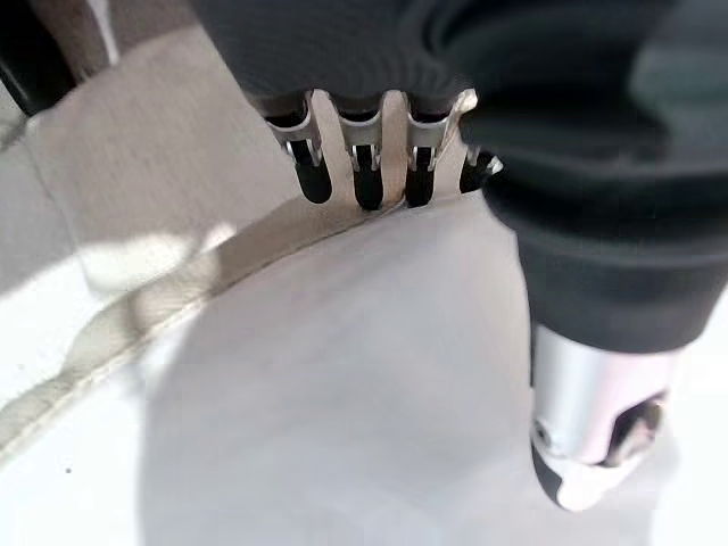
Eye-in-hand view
Operator: Is distance camera to point (182, 156) smaller than 20 in? Reply YES or NO.
Robot: YES.
Operator: Let me know the depth of point (593, 121).
Robot: 1.9 in.
Operator: What is the distance between the camera and point (377, 121)?
Robot: 5.8 in.
Operator: Which is the more faraway one, point (374, 187) or point (585, 462)?
Robot: Point (374, 187).
Operator: I'd like to know the distance between point (585, 462) and point (55, 209).
Robot: 14.0 in.
Operator: Distance from camera to point (636, 468): does it exceed 2.6 in? Reply YES or NO.
Robot: YES.
Operator: Given 20 in, is point (55, 209) nearer the camera than that? Reply YES or NO.
Robot: YES.
Operator: I want to know how far point (593, 121) is from point (374, 187).
Robot: 5.9 in.
